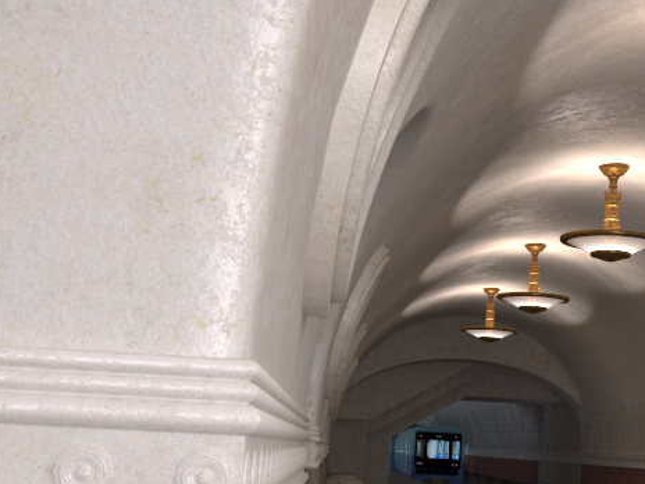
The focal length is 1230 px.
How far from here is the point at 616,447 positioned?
2329cm

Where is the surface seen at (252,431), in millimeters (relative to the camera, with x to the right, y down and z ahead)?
(-93, 251, 1631)

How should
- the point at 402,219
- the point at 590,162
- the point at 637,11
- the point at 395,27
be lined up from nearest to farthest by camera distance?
the point at 395,27 → the point at 637,11 → the point at 402,219 → the point at 590,162

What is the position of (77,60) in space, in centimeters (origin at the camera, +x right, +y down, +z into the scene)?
(-33, -24, 172)

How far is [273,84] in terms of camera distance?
172cm

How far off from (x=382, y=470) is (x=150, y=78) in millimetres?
27091

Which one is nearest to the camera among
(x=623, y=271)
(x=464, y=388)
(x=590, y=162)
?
(x=590, y=162)

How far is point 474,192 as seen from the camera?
11792 millimetres

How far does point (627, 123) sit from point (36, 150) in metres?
9.32

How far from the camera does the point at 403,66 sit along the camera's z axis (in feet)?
12.6

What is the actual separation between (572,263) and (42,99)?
654 inches

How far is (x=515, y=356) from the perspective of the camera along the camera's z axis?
2614 centimetres

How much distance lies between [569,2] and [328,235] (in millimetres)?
4060

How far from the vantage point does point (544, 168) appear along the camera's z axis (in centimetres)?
1193

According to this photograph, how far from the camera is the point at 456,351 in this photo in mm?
26163

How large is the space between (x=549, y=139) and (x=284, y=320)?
845 centimetres

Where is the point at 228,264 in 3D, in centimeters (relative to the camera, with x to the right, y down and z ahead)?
(-13, 3, 169)

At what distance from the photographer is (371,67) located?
283cm

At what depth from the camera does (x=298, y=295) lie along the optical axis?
2.92 meters

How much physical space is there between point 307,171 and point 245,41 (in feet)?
2.38

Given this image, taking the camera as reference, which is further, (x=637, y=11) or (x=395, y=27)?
(x=637, y=11)

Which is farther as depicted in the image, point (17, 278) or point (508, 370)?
point (508, 370)

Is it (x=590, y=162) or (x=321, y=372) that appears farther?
(x=590, y=162)
